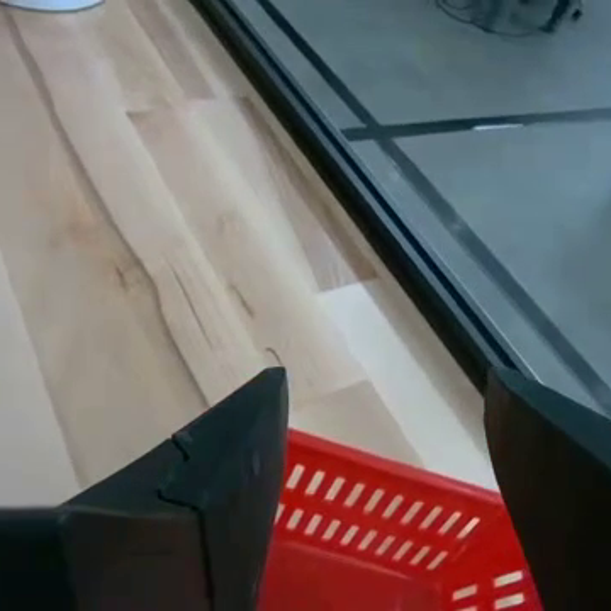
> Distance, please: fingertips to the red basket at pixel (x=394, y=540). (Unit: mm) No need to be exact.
112
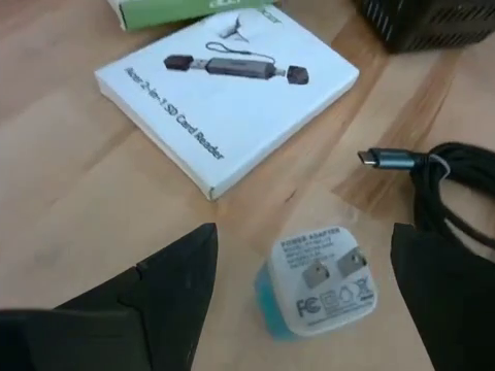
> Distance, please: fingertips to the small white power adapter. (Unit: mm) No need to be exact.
15
